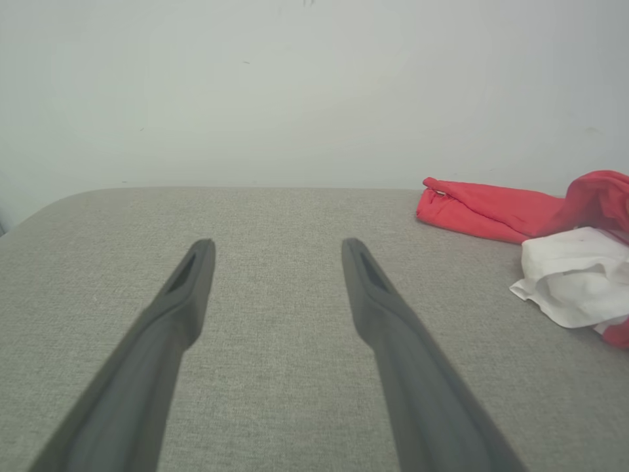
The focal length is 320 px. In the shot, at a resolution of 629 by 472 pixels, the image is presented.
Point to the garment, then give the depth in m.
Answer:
(612,261), 0.242 m

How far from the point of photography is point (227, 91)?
0.560 m

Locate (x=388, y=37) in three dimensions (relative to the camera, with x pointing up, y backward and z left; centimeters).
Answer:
(32.9, -52.8, -12.3)

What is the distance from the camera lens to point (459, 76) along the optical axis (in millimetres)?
565

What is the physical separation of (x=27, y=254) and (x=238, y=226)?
0.229m

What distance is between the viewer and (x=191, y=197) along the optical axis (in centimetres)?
44.2

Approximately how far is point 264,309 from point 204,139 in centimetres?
45.9

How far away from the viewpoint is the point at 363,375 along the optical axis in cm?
22.0

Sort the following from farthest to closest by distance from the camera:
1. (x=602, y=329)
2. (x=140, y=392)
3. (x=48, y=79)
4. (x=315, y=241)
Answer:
(x=48, y=79) → (x=315, y=241) → (x=602, y=329) → (x=140, y=392)

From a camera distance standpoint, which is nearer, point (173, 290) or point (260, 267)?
point (173, 290)

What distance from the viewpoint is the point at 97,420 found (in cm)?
5.4

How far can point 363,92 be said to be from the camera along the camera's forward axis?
57.1 centimetres

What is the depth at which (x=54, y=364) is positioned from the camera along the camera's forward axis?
0.691ft

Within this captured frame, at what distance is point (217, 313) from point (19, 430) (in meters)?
0.140

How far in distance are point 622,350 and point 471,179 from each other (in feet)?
1.558

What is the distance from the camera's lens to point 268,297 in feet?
0.890

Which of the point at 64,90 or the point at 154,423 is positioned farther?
the point at 64,90

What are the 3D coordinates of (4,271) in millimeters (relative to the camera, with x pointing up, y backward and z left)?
(-37, -294, 315)
